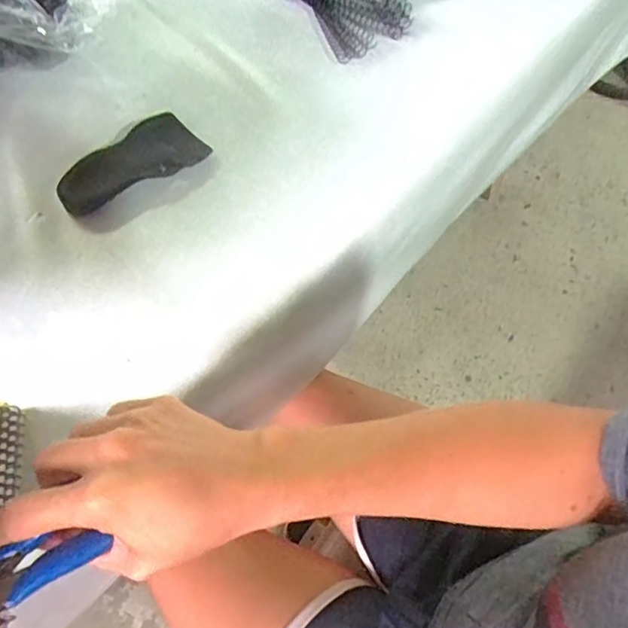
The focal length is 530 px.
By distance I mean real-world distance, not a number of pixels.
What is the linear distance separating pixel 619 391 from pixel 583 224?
1.569ft

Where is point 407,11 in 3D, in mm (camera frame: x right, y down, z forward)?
(91, -293, 517)

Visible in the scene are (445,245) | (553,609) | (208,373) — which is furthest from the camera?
(445,245)

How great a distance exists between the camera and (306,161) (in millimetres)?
451

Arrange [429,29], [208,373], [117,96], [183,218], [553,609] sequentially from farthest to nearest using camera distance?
1. [429,29]
2. [117,96]
3. [183,218]
4. [208,373]
5. [553,609]

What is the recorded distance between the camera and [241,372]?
38.2cm

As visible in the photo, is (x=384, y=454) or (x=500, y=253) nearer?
(x=384, y=454)

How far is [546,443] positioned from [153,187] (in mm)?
335

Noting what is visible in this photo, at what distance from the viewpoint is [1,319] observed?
37.3 centimetres

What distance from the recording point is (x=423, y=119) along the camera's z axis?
1.812 ft

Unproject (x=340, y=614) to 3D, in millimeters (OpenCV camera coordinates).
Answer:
(22, 248, 440)

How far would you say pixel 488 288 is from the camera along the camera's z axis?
135.3 cm

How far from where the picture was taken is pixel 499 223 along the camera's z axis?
1426mm

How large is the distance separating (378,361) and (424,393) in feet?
0.414

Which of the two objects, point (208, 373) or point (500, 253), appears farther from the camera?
point (500, 253)

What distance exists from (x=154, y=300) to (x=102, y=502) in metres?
0.178

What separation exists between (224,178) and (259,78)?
0.392 ft

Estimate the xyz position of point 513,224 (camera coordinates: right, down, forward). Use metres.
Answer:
(0.534, -0.240, 1.426)

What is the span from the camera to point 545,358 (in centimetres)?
125.5

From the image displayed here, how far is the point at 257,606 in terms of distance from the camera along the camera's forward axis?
46.0 centimetres

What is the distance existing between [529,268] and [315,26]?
103.1 cm

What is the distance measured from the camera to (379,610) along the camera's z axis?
427 mm

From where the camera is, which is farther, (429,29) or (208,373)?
(429,29)
